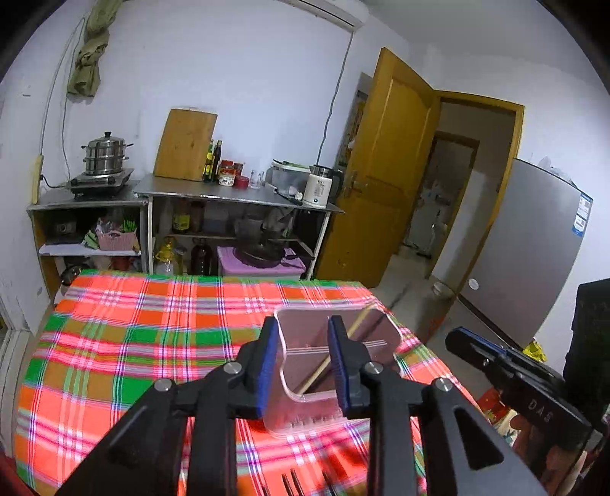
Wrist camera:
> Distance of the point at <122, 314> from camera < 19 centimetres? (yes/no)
no
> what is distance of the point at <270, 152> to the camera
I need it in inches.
~57.9 inches
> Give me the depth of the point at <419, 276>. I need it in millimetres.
~2855 millimetres
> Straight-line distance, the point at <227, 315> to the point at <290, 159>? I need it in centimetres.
~142.5 centimetres
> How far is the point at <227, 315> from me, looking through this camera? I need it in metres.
~0.410 metres
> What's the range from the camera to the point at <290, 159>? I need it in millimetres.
~1564 millimetres
